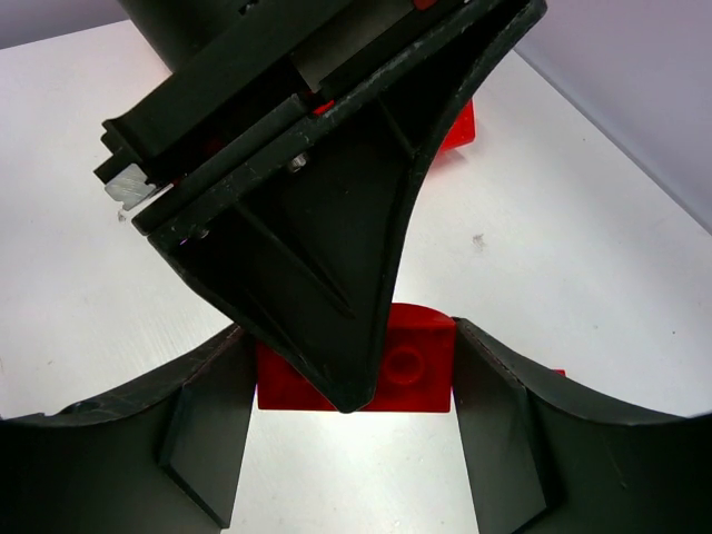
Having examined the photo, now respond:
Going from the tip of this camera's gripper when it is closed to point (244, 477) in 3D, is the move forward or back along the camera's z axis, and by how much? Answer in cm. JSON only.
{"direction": "forward", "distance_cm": 17.8}

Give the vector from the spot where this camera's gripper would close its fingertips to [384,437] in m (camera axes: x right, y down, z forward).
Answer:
(0.026, 0.118, 0.203)

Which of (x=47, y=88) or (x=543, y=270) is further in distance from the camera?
(x=47, y=88)

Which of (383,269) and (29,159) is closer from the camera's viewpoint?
(383,269)

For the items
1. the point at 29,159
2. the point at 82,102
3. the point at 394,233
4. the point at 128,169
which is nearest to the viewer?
the point at 128,169

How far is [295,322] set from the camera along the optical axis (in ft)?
0.387

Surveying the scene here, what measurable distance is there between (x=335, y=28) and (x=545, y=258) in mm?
422

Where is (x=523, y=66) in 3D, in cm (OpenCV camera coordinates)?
(23.6, -27.5, 59.9)

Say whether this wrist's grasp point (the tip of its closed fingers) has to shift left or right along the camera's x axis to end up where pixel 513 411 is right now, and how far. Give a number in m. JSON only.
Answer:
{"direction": "right", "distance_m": 0.031}

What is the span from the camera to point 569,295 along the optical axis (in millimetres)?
436

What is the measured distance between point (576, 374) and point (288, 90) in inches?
15.73

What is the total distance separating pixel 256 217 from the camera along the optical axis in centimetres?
10.1

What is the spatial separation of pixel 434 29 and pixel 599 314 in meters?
0.424

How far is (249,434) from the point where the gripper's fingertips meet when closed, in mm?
236

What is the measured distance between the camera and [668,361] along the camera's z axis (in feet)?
1.364

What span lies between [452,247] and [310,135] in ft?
1.225

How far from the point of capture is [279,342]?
11.7 centimetres

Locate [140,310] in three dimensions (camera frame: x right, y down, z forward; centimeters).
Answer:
(-18.3, 3.9, 37.6)

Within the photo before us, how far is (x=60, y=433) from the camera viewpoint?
0.050 metres

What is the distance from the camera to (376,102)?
0.310ft

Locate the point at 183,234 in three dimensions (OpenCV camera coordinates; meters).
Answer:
(-0.037, -0.007, 0.095)

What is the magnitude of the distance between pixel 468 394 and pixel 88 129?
49.6cm

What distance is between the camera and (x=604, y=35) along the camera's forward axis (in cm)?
54.8

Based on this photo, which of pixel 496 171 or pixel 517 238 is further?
pixel 496 171

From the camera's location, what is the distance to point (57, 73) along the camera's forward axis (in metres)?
0.491

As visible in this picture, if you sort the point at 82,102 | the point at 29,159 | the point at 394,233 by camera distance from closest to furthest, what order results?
the point at 394,233 → the point at 29,159 → the point at 82,102

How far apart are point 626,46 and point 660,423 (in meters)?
0.642
